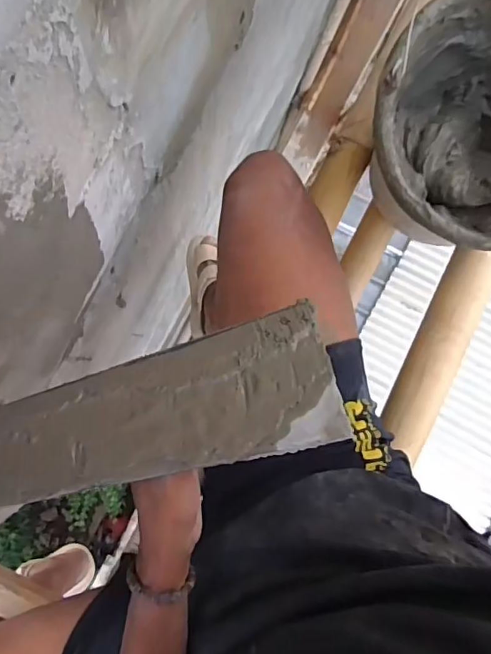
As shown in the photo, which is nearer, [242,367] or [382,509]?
[242,367]

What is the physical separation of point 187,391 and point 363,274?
1.313ft

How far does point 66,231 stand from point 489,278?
53.7 cm

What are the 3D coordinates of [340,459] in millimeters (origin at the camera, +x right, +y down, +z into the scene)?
(98, 140, 543)

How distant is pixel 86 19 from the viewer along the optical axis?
0.312 m

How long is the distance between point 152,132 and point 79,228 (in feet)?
0.531

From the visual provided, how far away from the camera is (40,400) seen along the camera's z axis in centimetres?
41.8

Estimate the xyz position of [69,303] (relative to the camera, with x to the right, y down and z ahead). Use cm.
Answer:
(-21.1, -2.8, 56.9)

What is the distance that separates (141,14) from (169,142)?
0.847 feet

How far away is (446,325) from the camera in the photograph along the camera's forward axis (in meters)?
0.681

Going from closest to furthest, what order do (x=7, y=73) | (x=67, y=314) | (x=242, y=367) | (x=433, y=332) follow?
1. (x=7, y=73)
2. (x=242, y=367)
3. (x=67, y=314)
4. (x=433, y=332)

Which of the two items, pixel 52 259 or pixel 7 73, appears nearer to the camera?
pixel 7 73

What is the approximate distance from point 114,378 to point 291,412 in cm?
15.3

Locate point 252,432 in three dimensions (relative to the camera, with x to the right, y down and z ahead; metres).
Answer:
(0.003, 0.076, 0.360)

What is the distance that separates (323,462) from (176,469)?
22.9 cm

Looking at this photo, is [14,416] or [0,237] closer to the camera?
[0,237]

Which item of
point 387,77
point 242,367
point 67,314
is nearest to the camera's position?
point 242,367

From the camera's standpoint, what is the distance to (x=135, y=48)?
409 mm

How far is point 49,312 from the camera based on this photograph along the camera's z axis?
525 millimetres

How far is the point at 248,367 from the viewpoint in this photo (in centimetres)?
38.6

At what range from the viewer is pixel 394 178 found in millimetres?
518

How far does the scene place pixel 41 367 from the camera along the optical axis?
58.0 cm

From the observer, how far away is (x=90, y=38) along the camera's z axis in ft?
1.079
